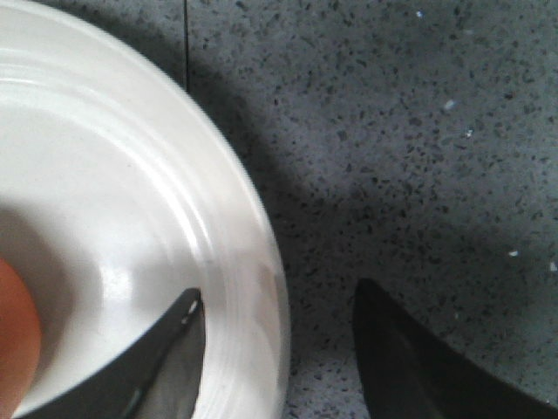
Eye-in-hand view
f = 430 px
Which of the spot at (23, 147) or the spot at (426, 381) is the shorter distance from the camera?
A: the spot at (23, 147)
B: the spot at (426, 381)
B: the spot at (426, 381)
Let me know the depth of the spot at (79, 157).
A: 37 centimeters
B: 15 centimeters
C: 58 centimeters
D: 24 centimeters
B: 15 centimeters
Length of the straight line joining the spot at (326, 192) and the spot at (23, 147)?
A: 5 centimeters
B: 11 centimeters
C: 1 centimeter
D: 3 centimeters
B: 11 centimeters
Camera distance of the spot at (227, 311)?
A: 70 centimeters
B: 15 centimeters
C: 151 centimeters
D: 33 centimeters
B: 15 centimeters
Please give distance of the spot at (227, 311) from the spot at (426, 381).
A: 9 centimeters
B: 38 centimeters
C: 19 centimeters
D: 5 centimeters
A: 9 centimeters
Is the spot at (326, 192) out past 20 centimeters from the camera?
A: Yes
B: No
B: No
